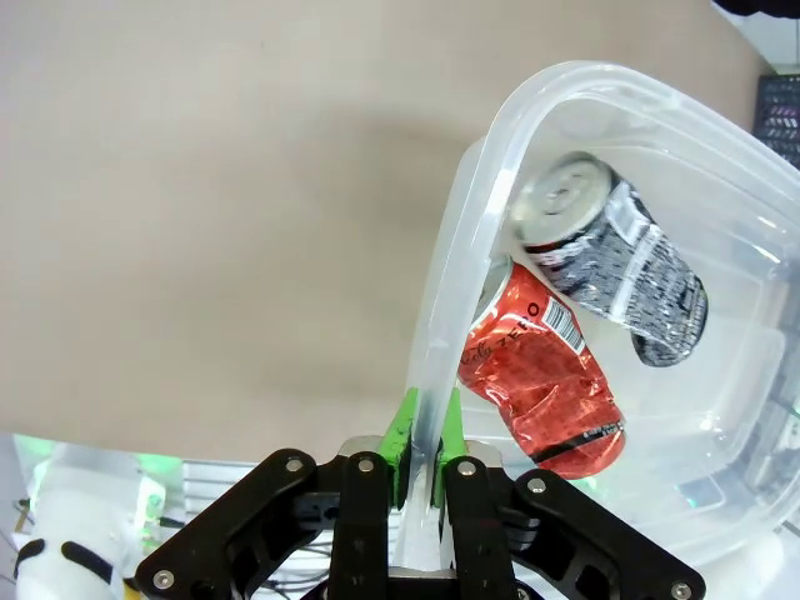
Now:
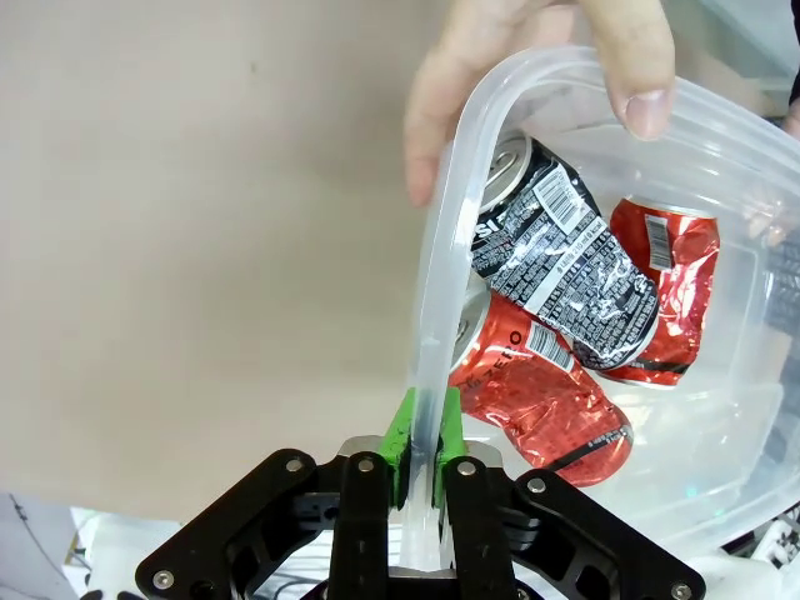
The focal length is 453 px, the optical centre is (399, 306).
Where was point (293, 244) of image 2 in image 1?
[300, 111]
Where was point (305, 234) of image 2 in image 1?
[315, 101]
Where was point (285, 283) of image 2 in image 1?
[288, 153]
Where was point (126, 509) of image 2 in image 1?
[77, 434]
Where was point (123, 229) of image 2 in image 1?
[113, 85]
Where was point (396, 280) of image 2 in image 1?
[409, 163]
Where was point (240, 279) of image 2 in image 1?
[238, 145]
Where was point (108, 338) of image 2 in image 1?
[76, 211]
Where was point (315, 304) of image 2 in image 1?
[319, 180]
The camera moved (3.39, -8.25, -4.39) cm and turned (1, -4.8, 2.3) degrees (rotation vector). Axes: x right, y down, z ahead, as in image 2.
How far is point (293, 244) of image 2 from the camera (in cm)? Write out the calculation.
Match in image 1: (300, 111)
Lens distortion: too large to triangulate
Estimated depth ≈ 35.0 cm
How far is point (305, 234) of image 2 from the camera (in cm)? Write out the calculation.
Match in image 1: (315, 101)
Lens distortion: too large to triangulate
Estimated depth ≈ 35.0 cm
